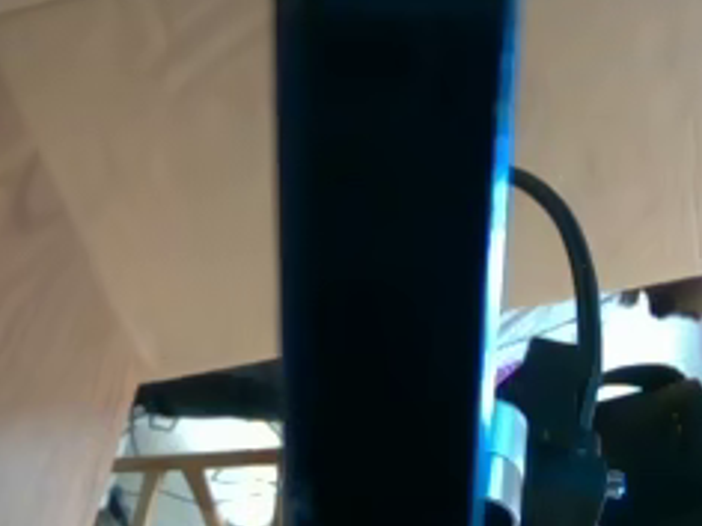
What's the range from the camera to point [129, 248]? 38.2 inches
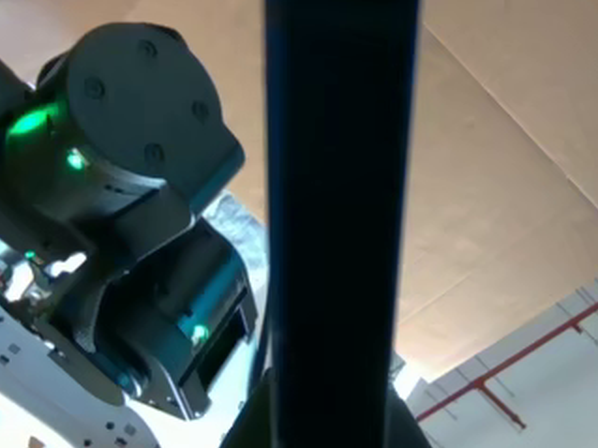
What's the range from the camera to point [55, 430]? 17.7 inches
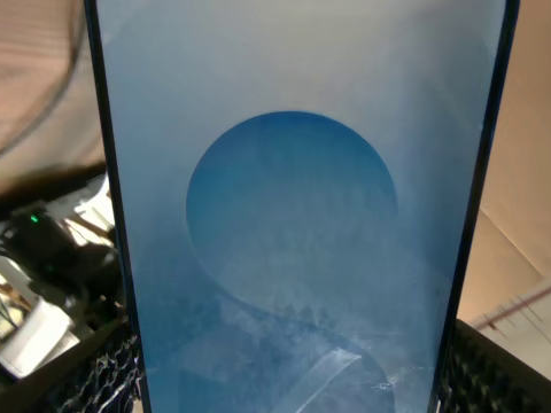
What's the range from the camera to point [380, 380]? 3.5 inches
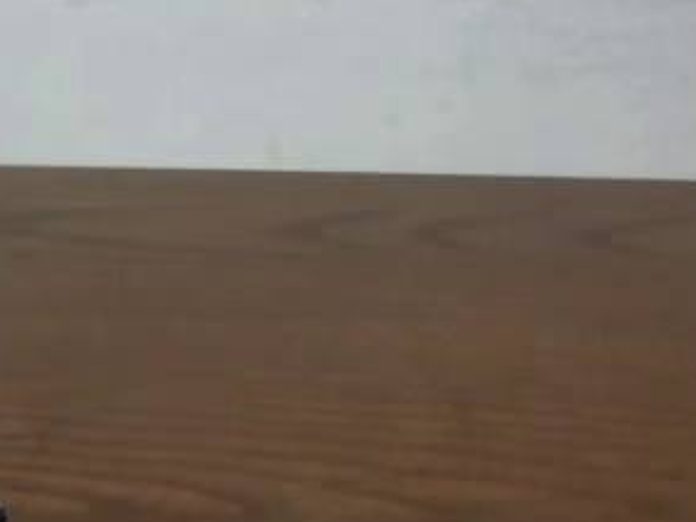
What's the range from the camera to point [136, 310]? 17.5 inches
